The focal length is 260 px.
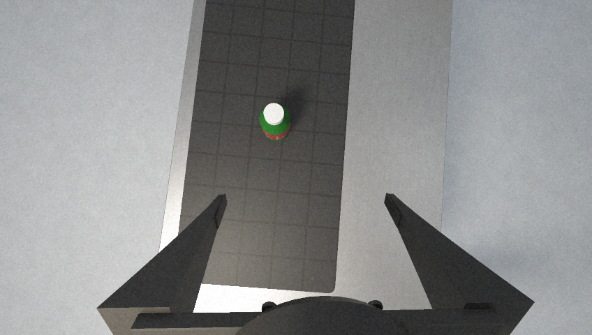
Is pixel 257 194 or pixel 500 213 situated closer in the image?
pixel 257 194

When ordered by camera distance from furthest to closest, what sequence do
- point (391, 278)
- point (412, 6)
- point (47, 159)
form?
point (47, 159), point (412, 6), point (391, 278)

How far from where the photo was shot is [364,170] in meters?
0.48

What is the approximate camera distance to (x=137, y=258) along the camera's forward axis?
1129 millimetres

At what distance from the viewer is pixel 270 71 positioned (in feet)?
1.59

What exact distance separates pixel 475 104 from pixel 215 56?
50.03 inches

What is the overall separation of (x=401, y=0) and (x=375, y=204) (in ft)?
1.33

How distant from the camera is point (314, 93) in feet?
1.59

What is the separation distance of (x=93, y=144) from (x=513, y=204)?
1964 millimetres

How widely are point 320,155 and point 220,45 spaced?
0.28 meters

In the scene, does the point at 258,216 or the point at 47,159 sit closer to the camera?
the point at 258,216

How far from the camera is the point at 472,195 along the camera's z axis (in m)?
1.20

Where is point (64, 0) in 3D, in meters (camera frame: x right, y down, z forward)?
(-1.095, -0.791, 1.212)

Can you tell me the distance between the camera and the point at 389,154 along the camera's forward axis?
1.576ft

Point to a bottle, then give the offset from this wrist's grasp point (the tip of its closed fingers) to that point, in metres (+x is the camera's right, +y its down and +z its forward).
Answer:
(275, 121), offset (-0.037, -0.087, 0.211)

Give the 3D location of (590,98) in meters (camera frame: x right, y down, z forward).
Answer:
(1.452, -0.342, 1.261)

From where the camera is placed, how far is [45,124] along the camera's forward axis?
3.815ft

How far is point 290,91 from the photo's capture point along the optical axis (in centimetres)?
48.3
